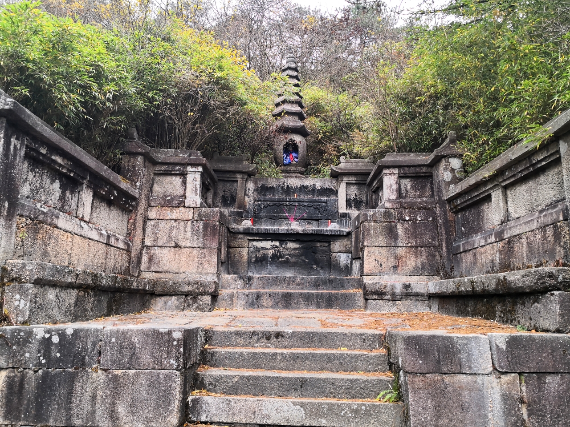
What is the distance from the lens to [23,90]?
379cm

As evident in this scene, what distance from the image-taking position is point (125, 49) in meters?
5.49

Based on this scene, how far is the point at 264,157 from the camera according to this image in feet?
36.1

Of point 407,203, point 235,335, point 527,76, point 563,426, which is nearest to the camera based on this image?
point 563,426

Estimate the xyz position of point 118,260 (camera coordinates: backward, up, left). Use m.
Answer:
(-5.25, -0.67, 2.36)

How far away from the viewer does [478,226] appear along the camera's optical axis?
200 inches

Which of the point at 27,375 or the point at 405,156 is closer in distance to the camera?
the point at 27,375

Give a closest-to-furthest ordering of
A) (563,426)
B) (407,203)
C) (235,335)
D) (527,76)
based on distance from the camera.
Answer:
(563,426), (235,335), (527,76), (407,203)

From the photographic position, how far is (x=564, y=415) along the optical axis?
105 inches

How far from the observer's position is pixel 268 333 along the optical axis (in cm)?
361

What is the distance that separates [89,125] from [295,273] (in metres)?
4.25

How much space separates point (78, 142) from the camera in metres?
5.06

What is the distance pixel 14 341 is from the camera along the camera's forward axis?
2887 mm

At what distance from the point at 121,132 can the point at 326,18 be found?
18.9 meters

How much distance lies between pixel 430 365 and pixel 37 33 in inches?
190

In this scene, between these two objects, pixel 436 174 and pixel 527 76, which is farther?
pixel 436 174

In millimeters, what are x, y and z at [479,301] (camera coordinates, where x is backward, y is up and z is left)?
(-4148, -988, -2189)

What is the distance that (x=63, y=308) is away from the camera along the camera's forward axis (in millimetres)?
3508

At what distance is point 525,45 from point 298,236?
4522 mm

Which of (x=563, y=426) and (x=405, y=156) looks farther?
(x=405, y=156)

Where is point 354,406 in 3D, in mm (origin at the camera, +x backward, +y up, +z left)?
(-2865, -1502, -541)

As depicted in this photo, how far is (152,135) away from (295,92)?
598 cm

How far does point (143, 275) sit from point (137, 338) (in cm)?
312
